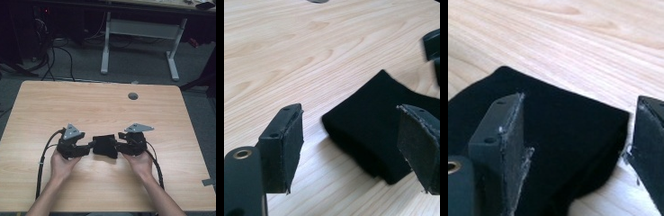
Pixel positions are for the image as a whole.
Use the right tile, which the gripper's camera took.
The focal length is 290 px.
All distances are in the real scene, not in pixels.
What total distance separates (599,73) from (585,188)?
87 millimetres

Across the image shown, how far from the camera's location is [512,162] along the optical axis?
0.276 feet

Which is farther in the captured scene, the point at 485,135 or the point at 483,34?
the point at 483,34

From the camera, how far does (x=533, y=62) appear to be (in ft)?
0.745

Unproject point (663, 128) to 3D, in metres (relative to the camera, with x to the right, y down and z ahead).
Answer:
(0.031, 0.006, 0.084)

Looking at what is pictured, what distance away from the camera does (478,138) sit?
77mm

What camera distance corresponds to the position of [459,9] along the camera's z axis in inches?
11.15

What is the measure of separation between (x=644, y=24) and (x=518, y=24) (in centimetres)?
10.6

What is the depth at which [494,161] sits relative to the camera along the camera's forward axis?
0.075 metres

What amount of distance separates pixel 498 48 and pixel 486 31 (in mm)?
27

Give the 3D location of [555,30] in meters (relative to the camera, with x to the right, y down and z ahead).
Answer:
(-0.001, -0.065, 0.247)

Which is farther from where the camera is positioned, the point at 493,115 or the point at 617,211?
the point at 617,211

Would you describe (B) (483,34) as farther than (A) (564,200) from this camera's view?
Yes

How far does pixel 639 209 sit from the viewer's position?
0.498ft

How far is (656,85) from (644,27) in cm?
6.1

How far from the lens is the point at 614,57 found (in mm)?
219

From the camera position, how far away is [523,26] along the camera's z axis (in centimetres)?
25.5
